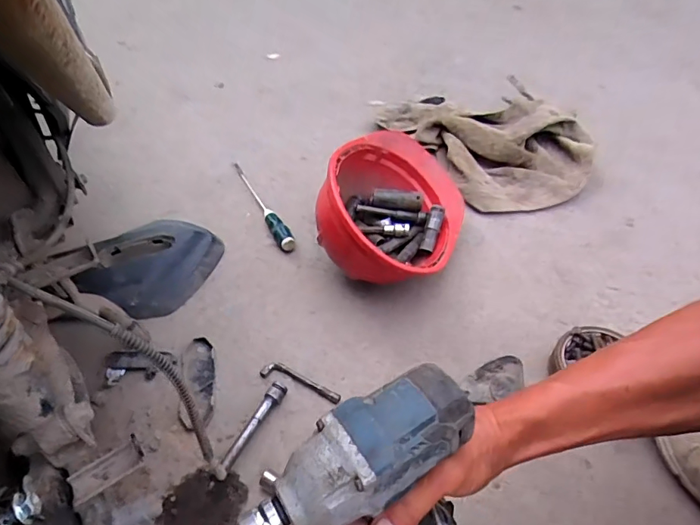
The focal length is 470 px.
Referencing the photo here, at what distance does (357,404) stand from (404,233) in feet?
1.554

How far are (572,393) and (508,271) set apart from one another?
1.385 ft

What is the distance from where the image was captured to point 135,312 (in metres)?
0.703

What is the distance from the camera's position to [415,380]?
297 mm

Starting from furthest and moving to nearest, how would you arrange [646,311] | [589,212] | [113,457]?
[589,212], [646,311], [113,457]

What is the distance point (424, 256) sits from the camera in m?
0.729

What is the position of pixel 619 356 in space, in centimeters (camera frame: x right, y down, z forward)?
(20.2, 7.1, 36.0)

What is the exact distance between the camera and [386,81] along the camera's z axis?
44.19 inches

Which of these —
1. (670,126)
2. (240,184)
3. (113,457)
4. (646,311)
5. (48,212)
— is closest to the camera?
(113,457)

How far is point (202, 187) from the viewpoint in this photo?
906 millimetres

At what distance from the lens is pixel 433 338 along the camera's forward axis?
2.213 feet

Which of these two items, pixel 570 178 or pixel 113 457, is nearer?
pixel 113 457

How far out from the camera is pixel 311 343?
668mm

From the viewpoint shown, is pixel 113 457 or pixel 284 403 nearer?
pixel 113 457

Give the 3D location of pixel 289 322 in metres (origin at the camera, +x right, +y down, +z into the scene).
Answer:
(-0.091, 0.090, 0.698)

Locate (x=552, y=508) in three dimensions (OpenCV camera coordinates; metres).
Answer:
(0.226, 0.275, 0.527)

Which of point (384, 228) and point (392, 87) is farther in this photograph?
point (392, 87)

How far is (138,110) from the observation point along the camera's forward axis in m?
1.103

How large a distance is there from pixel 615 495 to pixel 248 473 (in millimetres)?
419

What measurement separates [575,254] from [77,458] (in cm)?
72.6

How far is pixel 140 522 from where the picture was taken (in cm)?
30.4

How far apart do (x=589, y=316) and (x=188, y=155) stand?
31.24 inches

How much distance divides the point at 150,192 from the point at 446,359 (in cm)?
65.7
